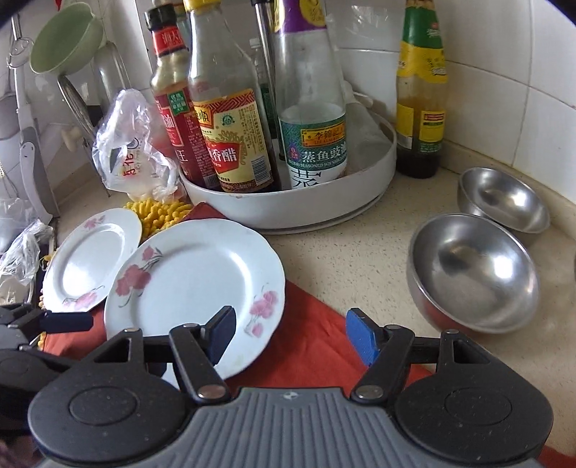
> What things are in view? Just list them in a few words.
Bottles, plates, metal bowls, red cloth, plastic bags
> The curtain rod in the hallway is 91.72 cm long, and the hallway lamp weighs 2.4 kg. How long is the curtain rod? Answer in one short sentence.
The curtain rod is 91.72 cm long.
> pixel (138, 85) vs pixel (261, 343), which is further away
pixel (138, 85)
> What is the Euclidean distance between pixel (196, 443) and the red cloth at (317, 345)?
16.5 cm
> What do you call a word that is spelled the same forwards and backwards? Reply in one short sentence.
It is called a palindrome.
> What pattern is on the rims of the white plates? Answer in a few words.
Pink flowers
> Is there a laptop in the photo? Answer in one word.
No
